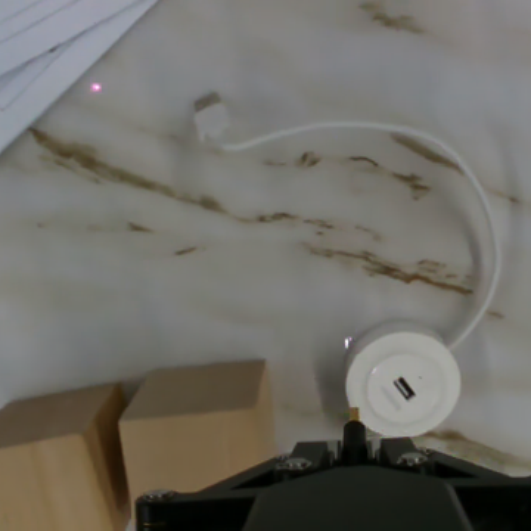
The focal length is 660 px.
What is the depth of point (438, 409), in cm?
34.3
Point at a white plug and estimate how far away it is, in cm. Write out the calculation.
Pixel: (403, 373)
Endpoints: (347, 379), (459, 379)
Apparent size = 459 - 347 = 112 px
Physical size: about 5.7 cm
Distance from the camera = focal length * physical size / apparent size = 660 * 5.7 / 112 = 33.6 cm
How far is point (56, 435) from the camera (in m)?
0.297
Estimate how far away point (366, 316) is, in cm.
35.0
